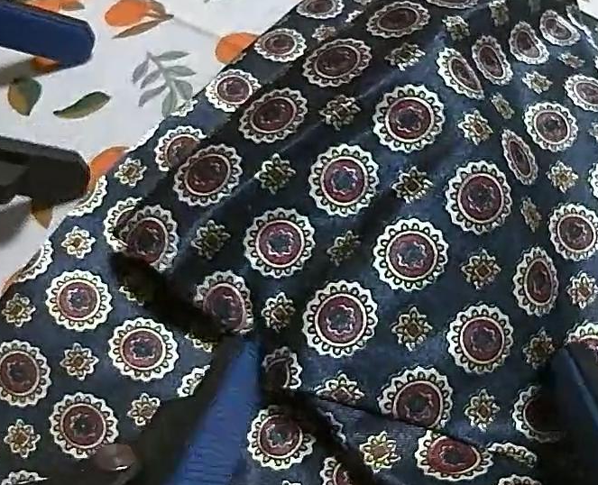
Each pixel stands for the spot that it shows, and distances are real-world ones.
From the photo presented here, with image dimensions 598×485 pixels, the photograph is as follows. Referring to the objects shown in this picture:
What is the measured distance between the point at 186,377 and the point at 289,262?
0.035 m

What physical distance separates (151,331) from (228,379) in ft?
0.113

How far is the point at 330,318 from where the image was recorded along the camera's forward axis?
11.3 cm

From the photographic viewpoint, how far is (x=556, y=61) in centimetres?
14.6

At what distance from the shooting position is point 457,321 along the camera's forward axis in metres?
0.114

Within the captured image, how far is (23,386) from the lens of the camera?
12.0 cm

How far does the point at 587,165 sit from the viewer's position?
13.0 cm

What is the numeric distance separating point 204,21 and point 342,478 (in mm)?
179

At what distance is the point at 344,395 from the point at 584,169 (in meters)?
0.084

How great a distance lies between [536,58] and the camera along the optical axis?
0.145m

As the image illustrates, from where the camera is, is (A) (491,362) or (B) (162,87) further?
(B) (162,87)

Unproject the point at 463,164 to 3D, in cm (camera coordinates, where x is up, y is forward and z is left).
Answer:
(1.7, 12.0, -3.6)

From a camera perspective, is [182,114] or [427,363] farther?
[182,114]

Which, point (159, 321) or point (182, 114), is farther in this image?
point (182, 114)

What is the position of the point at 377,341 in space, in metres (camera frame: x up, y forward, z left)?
(-0.020, 0.112, -0.016)

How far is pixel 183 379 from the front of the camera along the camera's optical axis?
12.0 cm

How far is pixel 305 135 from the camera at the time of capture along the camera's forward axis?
0.400ft

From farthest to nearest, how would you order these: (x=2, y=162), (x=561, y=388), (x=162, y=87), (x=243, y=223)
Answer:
1. (x=162, y=87)
2. (x=2, y=162)
3. (x=243, y=223)
4. (x=561, y=388)

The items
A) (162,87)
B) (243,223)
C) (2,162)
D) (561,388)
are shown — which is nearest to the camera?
(561,388)

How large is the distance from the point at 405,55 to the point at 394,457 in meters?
0.090

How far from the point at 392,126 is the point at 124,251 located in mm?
72

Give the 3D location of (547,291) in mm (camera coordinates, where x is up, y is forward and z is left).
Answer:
(-12, 118, -57)

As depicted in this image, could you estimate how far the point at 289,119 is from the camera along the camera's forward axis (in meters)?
0.124
